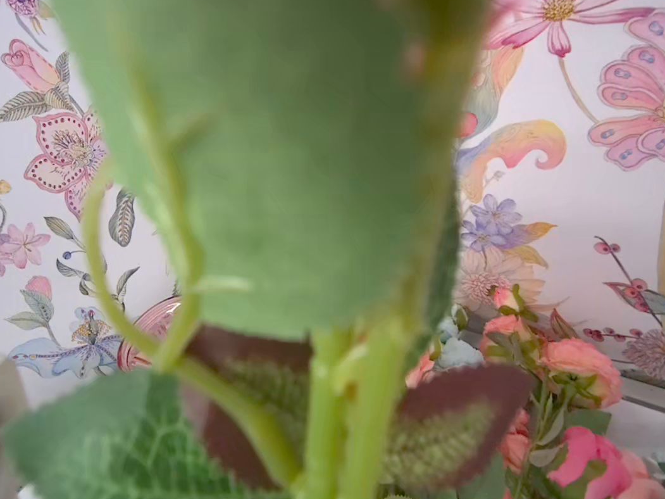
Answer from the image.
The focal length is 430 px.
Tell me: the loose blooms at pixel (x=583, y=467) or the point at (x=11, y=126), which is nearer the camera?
The loose blooms at pixel (x=583, y=467).
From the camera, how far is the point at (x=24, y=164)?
About 23.6 inches.
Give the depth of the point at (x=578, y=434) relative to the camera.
About 13.7 inches.
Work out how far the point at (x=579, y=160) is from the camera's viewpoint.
About 14.4 inches.
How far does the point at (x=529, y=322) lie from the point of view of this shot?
About 19.9 inches.
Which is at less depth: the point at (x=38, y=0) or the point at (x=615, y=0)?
The point at (x=615, y=0).
